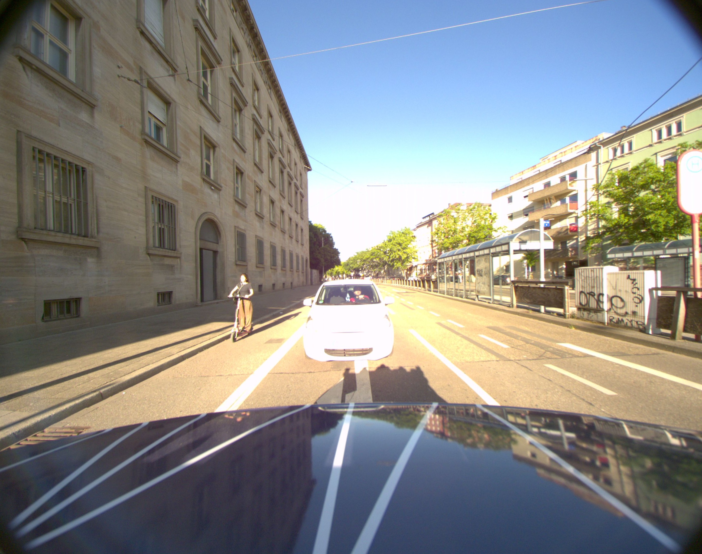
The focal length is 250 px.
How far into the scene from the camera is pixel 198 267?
471 inches

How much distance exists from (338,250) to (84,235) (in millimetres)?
55408

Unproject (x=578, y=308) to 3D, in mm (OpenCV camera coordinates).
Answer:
(6168, 790, 6725)

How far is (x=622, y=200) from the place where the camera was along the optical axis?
20.9 meters

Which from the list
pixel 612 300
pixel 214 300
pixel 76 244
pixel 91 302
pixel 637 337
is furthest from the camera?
pixel 214 300

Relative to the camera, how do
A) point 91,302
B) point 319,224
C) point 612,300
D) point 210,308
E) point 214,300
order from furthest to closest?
point 319,224, point 214,300, point 210,308, point 91,302, point 612,300

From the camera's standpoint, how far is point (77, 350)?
17.8 feet

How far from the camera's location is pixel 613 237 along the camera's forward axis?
88.5 feet

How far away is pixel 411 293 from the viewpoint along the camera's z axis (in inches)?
841

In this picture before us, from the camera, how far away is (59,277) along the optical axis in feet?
20.5

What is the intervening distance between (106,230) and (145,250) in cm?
138

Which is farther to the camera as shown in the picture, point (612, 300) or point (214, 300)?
point (214, 300)

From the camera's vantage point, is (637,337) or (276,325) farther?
(276,325)

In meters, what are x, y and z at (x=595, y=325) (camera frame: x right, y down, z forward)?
(6.21, 1.15, 6.29)

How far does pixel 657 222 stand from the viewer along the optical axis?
18.5 metres

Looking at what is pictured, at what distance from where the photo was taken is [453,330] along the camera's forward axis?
7.21 metres

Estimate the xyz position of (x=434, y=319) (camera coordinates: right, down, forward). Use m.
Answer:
(3.02, 1.44, 9.04)

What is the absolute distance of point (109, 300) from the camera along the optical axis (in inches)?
295

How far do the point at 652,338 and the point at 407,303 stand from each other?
939cm

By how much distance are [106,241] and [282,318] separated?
6.05m

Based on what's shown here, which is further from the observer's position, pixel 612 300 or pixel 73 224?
pixel 73 224

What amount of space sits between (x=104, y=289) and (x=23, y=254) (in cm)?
199

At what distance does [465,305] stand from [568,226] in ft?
92.4
